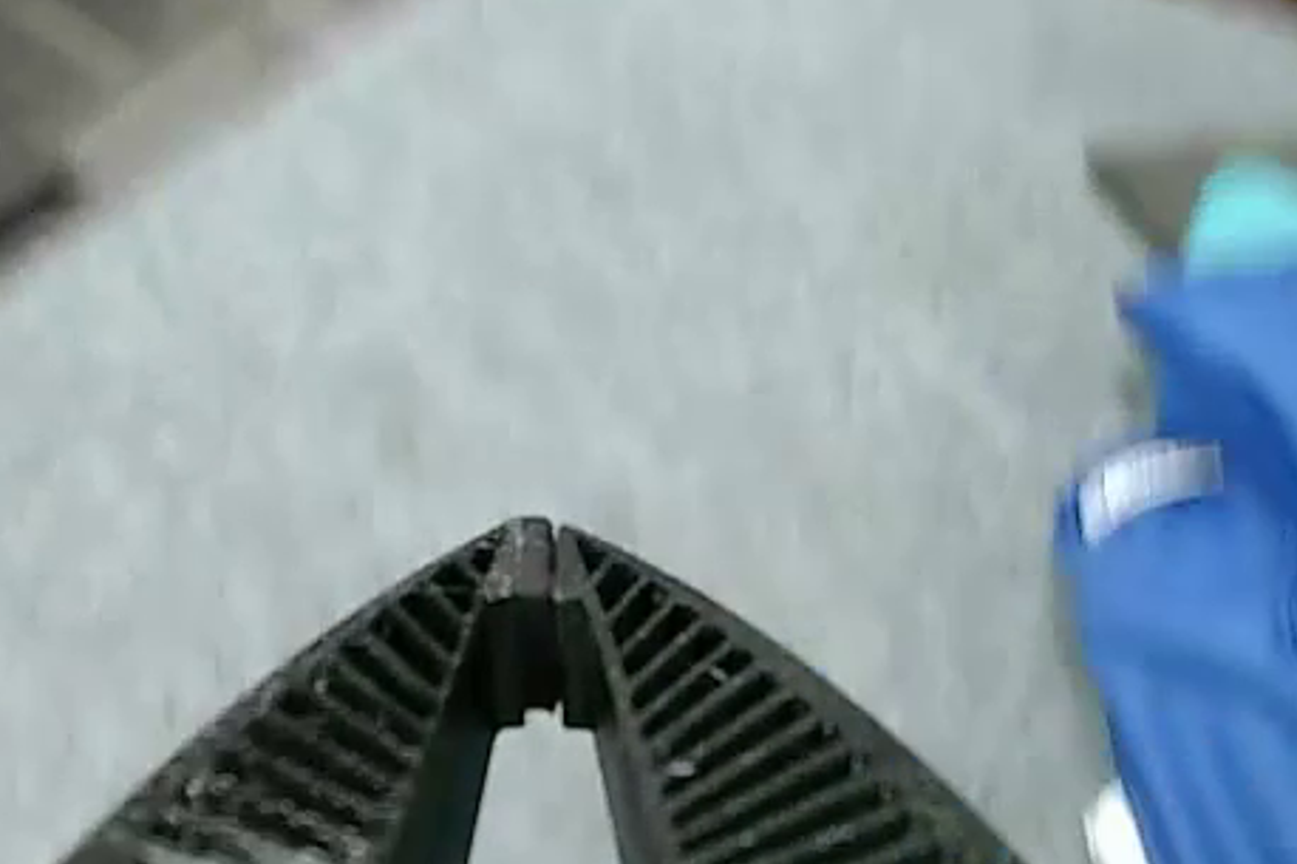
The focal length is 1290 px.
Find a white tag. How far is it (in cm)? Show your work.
Position in the image: (1159, 474)
Edge pixels: (1078, 509), (1219, 449)
Size in pixels = sqrt((1219 - 1078)**2 + (509 - 449)**2) = 153 px
Physical size ~ 3.7 cm
Distance = focal length * physical size / size in pixels = 1290 * 3.7 / 153 = 31.2 cm
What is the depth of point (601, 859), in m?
0.340
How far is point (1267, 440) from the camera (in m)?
0.301
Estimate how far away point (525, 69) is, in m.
0.497
